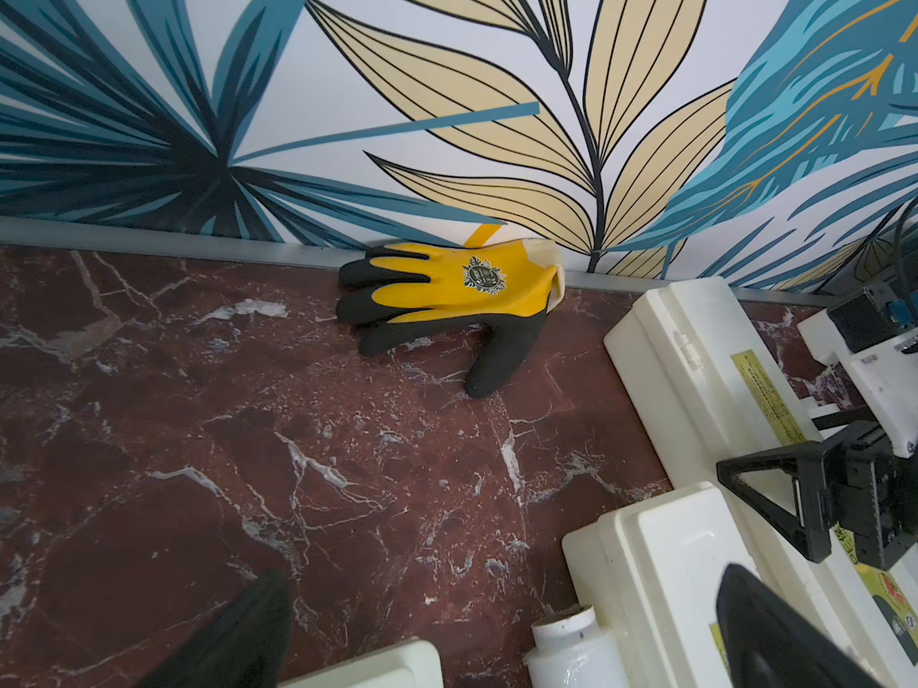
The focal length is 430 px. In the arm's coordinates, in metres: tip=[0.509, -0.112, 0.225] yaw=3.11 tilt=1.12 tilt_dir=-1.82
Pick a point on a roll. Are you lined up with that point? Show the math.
Roll: at (582, 678)
Where the gripper would land if lowered vertically: (360, 632)
Offset right in the image ≈ 0.112 m
Offset up in the image ≈ -0.020 m
Image right, in the arm's axes = (cos(yaw), sin(yaw)) = (cos(3.11), sin(3.11)) = (-1.000, 0.032)
Image up, in the arm's axes = (-sin(yaw), cos(yaw)) = (-0.032, -1.000)
Move = offset right × image right + offset up × image up = 0.112 × (-1.000, 0.032) + (-0.020) × (-0.032, -1.000) = (-0.111, 0.024) m
Target = tip + move = (0.509, -0.112) + (-0.111, 0.024) = (0.398, -0.088) m
Distance to move = √((-0.111)² + 0.024²) = 0.114 m
Lined up (within 0.02 m)? 0.114 ≥ 0.02, so no
